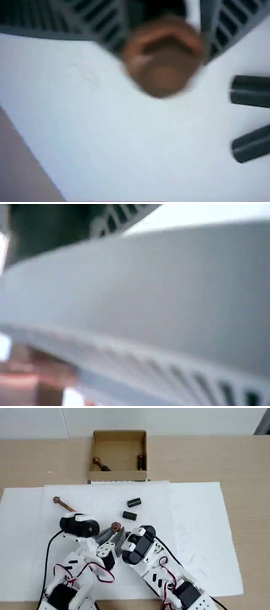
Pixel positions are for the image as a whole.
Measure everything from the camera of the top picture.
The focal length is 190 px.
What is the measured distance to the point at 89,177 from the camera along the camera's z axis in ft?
0.678
